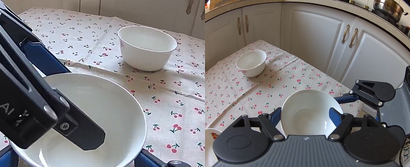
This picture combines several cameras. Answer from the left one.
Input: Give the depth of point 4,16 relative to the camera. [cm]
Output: That's 14.8 cm.
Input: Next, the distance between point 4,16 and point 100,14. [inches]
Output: Straight line: 29.8 in.
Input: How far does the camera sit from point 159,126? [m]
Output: The depth is 0.279 m.
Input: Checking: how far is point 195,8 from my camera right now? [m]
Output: About 0.736 m from the camera.
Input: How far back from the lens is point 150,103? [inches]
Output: About 12.4 in from the camera.
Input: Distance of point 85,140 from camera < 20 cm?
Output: yes
